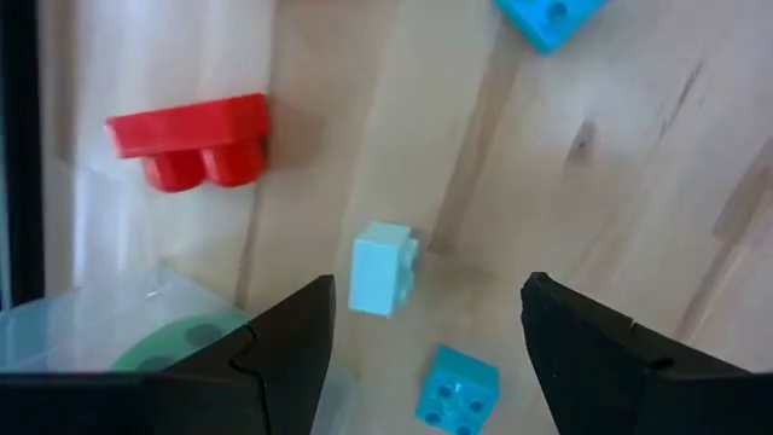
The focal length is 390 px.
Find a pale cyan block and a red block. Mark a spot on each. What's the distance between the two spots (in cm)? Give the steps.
Pale cyan block: pixel (383, 268), depth ≈ 16.2 cm
Red block: pixel (192, 138), depth ≈ 16.6 cm
Difference across the image ≈ 9.9 cm
Depth difference = 16.6 − 16.2 = 0.4 cm
Straight-line distance = √(difference across the image² + depth difference²) = √(9.9² + 0.4²) = 9.9 cm
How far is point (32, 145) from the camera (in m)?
0.220
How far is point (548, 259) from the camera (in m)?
0.178
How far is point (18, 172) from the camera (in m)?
0.219
